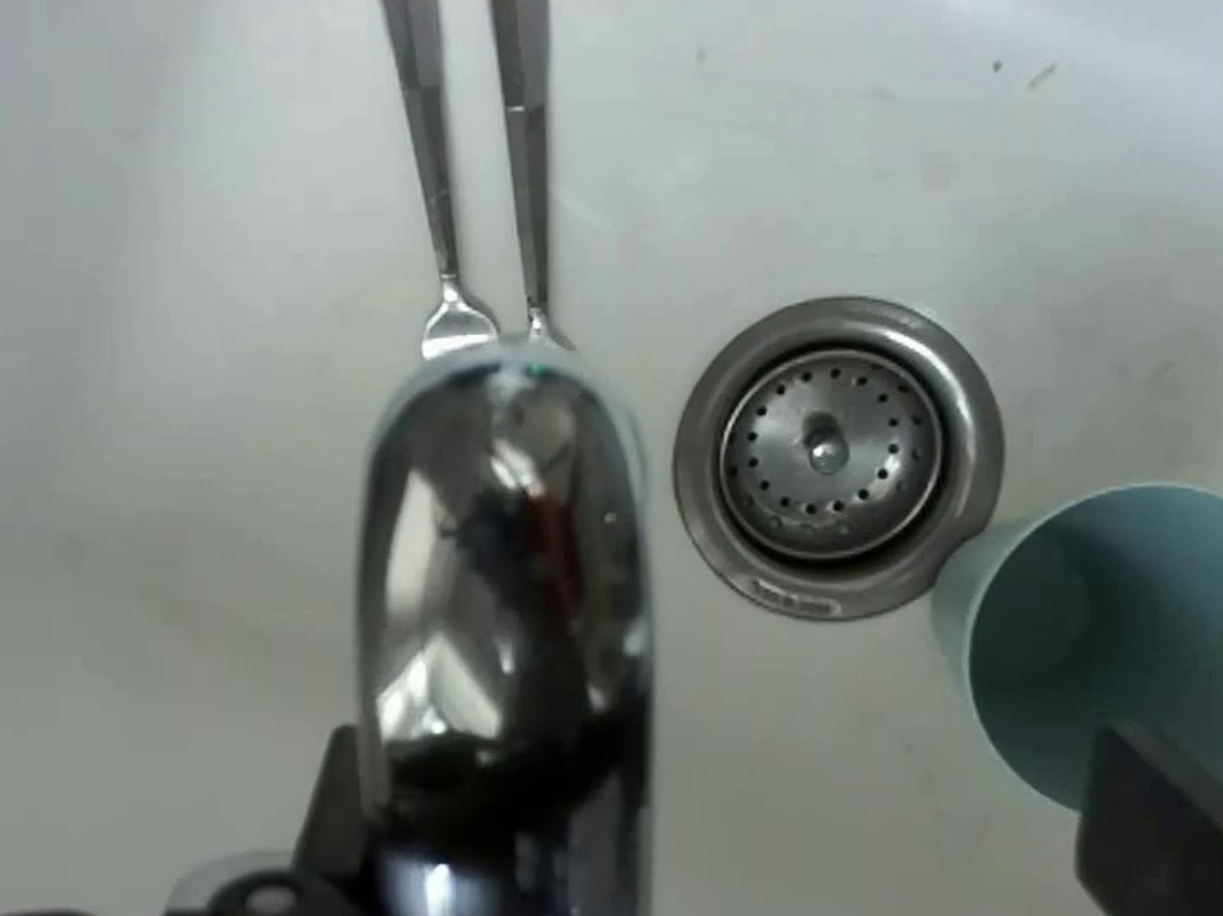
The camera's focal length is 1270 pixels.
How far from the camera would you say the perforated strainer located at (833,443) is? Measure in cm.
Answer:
46.3 cm.
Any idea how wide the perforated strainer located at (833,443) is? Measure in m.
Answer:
0.079 m.
